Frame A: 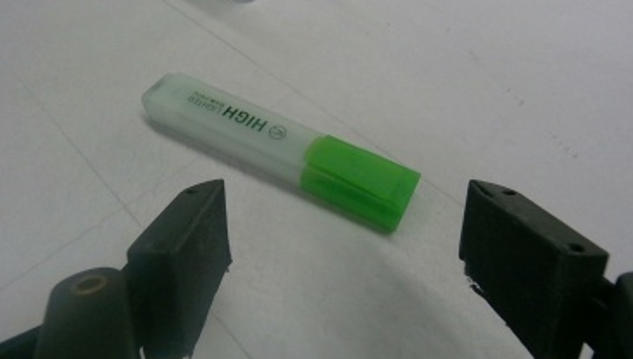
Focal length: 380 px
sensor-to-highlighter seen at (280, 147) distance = 14cm
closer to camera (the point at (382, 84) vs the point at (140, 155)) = the point at (140, 155)
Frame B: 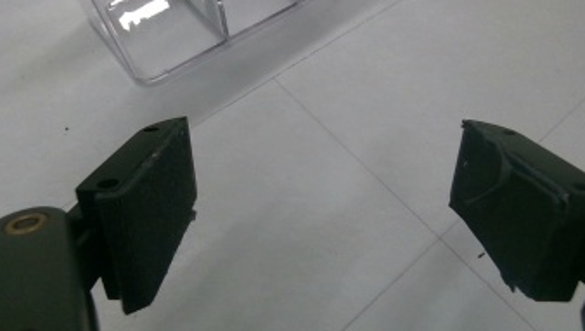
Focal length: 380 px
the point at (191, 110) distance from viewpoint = 15cm
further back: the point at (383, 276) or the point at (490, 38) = the point at (490, 38)
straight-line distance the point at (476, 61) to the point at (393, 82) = 4cm
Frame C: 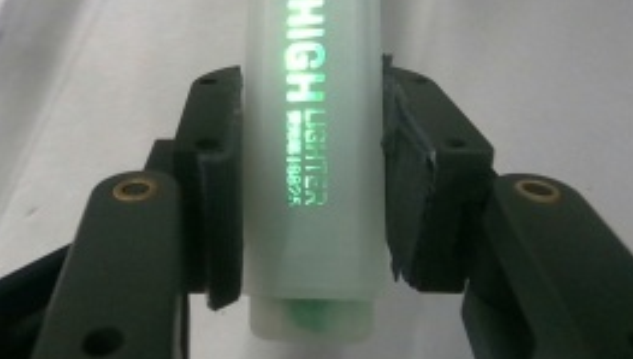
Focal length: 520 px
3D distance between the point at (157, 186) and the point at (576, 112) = 11cm
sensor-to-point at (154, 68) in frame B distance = 16cm
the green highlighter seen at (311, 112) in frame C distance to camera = 8cm
